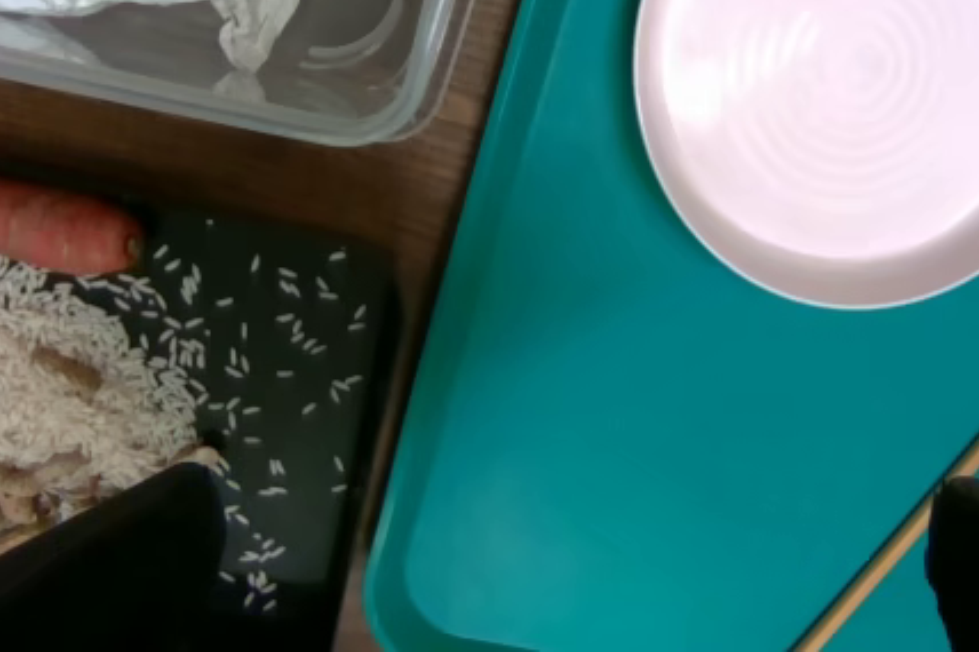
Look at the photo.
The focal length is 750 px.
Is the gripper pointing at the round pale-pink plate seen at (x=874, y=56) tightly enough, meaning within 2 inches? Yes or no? no
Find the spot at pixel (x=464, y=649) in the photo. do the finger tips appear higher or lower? The finger tips are higher in the photo.
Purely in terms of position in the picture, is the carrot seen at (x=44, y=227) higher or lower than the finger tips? The carrot seen at (x=44, y=227) is higher in the picture.
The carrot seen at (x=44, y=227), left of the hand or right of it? Left, as far as I can tell.
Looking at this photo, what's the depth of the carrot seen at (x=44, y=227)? It's about 9.6 inches away.
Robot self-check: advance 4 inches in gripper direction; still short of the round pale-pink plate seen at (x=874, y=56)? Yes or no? yes
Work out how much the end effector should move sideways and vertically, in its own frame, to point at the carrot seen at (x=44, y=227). It's 6.9 inches to the left and 1.2 inches down in the gripper's frame.
